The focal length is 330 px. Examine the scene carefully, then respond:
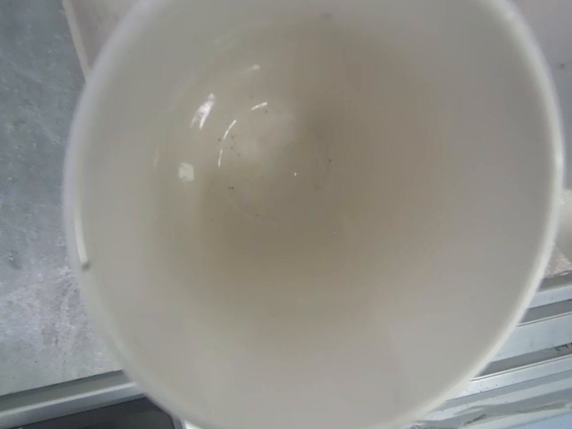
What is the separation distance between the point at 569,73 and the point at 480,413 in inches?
7.57

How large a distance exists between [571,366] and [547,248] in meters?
0.221

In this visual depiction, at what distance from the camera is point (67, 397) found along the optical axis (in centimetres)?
17.3

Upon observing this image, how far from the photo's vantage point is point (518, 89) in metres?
0.056

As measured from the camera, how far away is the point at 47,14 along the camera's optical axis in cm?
13.4

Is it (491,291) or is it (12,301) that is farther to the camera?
(12,301)

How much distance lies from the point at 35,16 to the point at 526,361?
0.305 meters

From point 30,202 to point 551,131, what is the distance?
0.602 feet

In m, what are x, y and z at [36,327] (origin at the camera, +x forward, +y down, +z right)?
(0.163, 0.052, -0.123)

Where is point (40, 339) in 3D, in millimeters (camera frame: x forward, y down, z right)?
(165, 58, -123)

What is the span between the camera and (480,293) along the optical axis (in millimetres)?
70

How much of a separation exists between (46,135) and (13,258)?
5.7 cm

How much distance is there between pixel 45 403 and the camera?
0.564 ft

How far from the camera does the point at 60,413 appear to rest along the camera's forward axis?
17.3cm

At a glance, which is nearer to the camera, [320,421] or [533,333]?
[320,421]

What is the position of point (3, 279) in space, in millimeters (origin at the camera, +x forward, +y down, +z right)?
(156, 29, -132)

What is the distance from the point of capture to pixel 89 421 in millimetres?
173

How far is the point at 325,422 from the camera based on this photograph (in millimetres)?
68

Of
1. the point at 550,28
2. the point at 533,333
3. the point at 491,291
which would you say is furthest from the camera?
the point at 533,333

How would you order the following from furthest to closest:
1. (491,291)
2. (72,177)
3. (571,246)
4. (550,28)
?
(571,246) > (550,28) > (491,291) > (72,177)

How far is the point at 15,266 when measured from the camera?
0.509ft

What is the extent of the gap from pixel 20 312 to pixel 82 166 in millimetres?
158
